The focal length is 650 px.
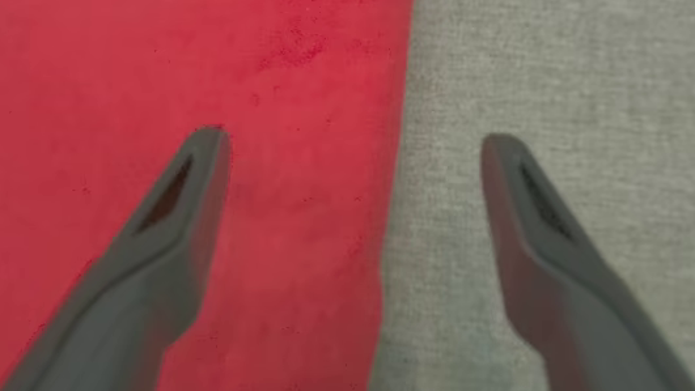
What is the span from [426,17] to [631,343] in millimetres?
113

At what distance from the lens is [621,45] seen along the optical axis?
158mm

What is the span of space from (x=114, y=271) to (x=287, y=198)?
2.46 inches

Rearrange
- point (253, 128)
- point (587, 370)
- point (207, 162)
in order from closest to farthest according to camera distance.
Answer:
point (587, 370) < point (207, 162) < point (253, 128)

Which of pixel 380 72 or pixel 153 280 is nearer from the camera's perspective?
pixel 153 280

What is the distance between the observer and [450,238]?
152mm

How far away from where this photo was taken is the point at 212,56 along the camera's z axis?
150 mm

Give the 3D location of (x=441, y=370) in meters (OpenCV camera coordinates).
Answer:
(0.021, 0.039, 0.148)

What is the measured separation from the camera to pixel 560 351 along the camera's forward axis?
7.8cm

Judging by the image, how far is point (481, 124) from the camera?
15.7cm

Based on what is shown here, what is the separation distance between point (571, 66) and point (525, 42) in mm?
13

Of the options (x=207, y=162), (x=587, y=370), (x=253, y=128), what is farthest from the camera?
(x=253, y=128)

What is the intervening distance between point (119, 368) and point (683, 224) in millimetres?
127

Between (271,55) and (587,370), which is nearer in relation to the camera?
(587,370)

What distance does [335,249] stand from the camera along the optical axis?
0.138 m

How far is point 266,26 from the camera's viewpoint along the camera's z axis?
0.493 ft

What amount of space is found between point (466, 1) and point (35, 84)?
0.109m

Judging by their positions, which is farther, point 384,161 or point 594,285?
point 384,161

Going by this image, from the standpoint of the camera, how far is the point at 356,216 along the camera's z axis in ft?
0.462

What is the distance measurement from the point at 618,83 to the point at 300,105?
3.12 inches

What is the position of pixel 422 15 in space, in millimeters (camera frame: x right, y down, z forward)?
(20, -48, 166)

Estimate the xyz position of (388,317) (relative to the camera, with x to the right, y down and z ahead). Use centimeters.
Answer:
(0.9, 2.7, 15.0)

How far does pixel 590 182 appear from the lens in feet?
0.497
